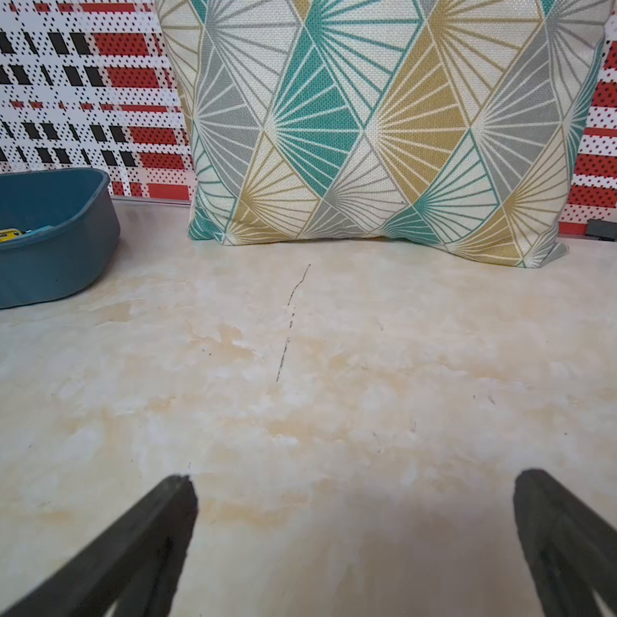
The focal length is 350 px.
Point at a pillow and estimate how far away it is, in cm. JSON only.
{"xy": [394, 119], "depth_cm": 26.2}
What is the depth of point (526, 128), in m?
0.273
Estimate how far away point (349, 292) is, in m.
0.339
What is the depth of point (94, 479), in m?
0.205
